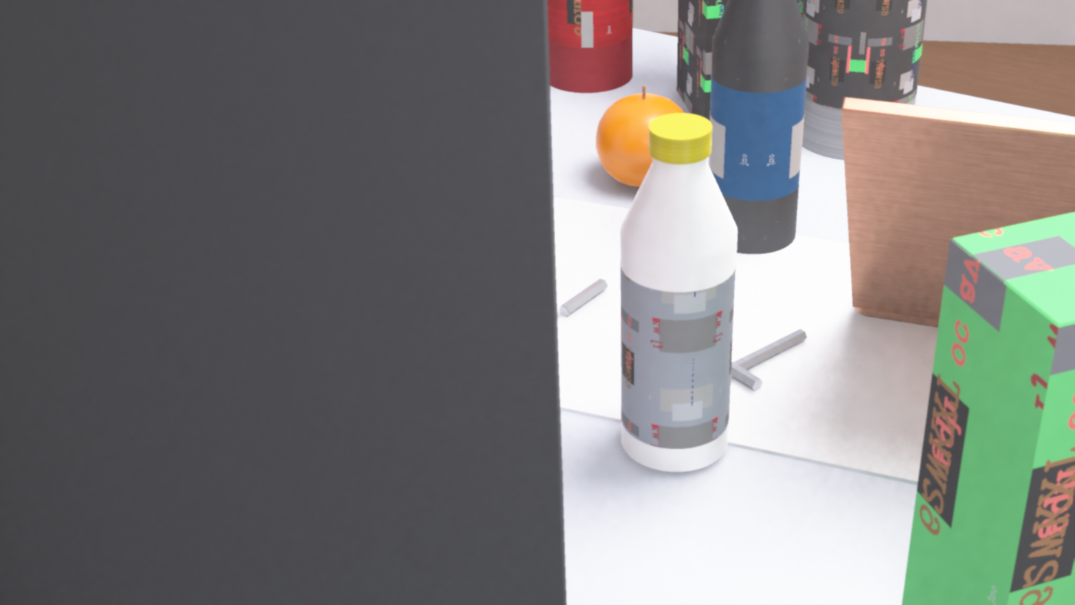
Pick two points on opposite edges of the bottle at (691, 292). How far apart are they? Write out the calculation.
Physical size ≈ 5.6 cm
Endpoints: (620, 292), (734, 292)
Size in the image = 734 - 620 = 114 px
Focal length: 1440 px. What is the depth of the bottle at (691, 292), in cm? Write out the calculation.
Depth = focal length * physical size / size in the image = 1440 * 5.6 / 114 = 70.7 cm
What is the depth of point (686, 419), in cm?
73.8
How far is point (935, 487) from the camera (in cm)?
60.6
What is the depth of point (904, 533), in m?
0.71
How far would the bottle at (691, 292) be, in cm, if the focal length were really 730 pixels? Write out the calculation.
Depth = focal length * physical size / size in the image = 730 * 5.6 / 114 = 35.9 cm
